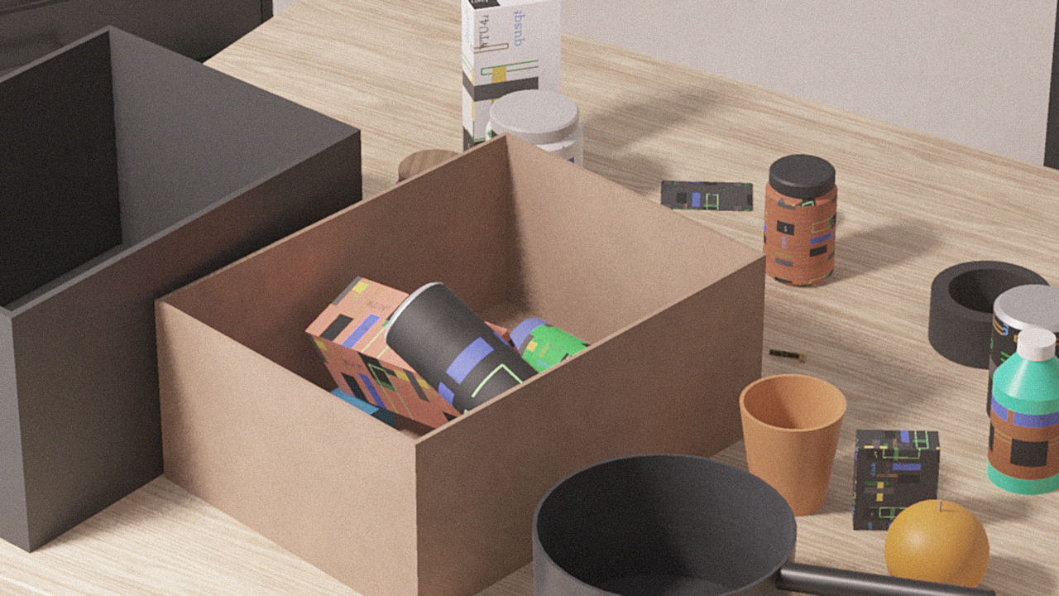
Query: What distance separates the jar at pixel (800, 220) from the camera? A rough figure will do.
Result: 3.3 m
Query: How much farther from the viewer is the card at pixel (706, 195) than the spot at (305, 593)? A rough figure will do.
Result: 0.5 m
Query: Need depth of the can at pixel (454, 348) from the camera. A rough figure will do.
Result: 2.9 m
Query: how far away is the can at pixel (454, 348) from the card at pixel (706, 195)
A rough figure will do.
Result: 0.6 m
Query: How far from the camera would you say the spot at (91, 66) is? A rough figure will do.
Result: 3.3 m
